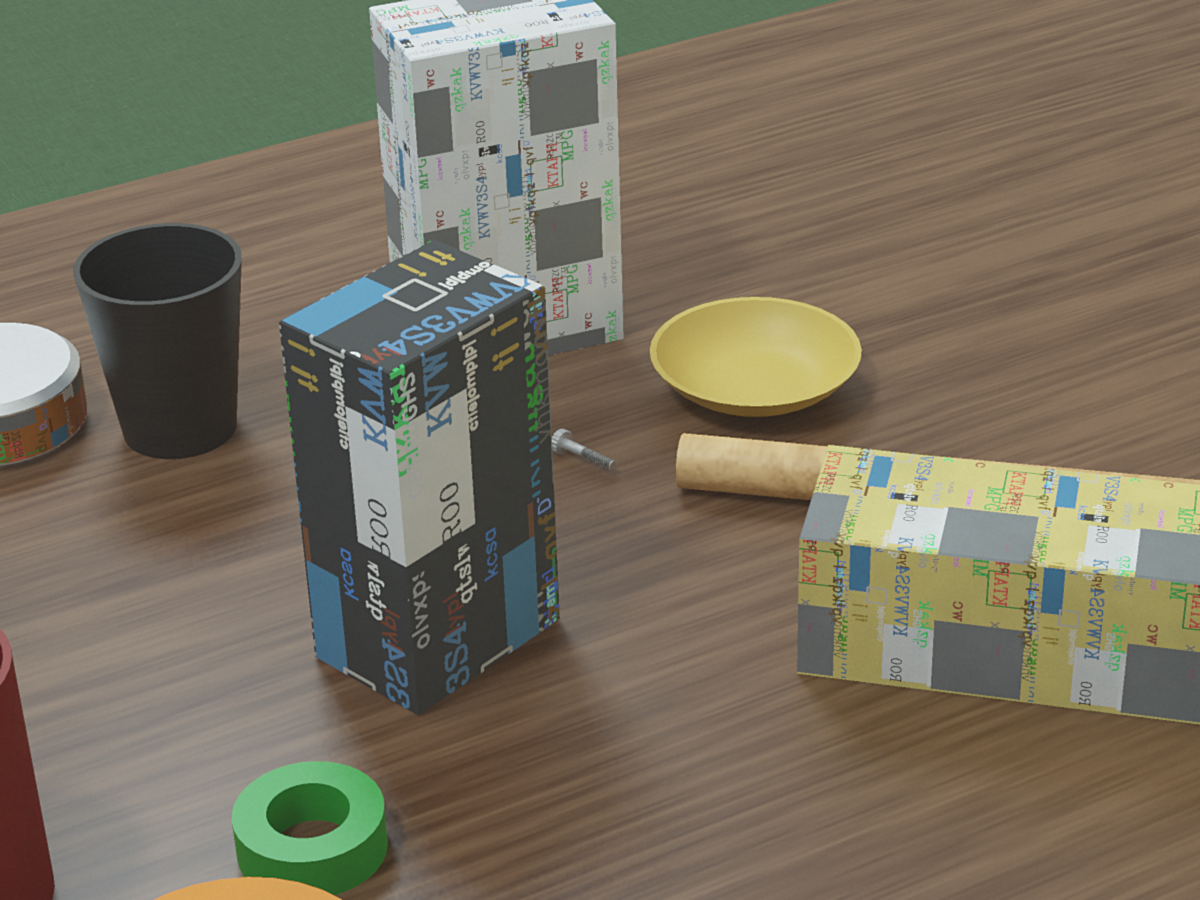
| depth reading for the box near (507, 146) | 1.24 meters |
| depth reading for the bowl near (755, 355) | 1.30 meters |
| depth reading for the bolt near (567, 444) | 1.23 meters |
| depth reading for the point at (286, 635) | 1.12 meters |
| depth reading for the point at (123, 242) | 1.24 meters |
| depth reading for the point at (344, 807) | 1.01 meters |
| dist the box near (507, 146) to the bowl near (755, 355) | 0.16 meters |
